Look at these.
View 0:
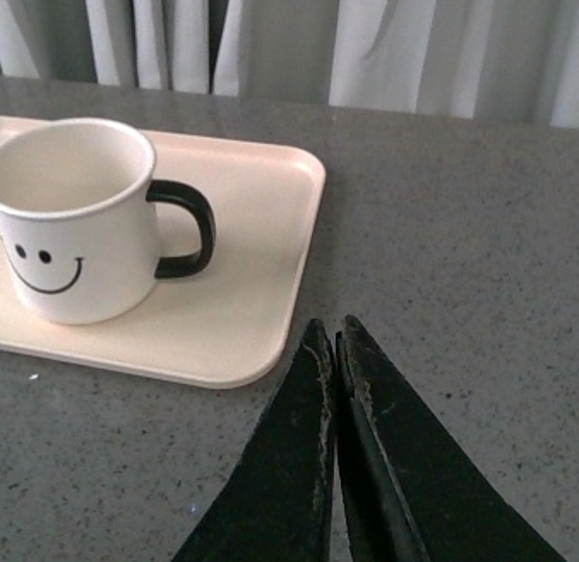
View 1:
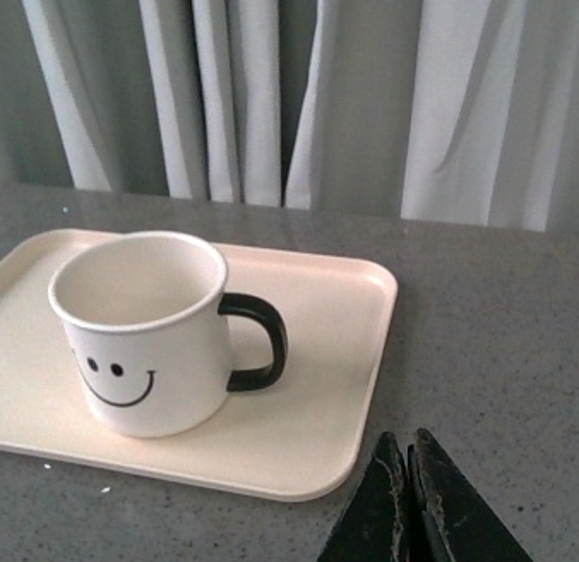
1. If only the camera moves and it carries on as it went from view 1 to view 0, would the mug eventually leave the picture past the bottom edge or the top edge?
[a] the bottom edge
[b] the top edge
b
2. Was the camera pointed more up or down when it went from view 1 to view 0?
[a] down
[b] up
a
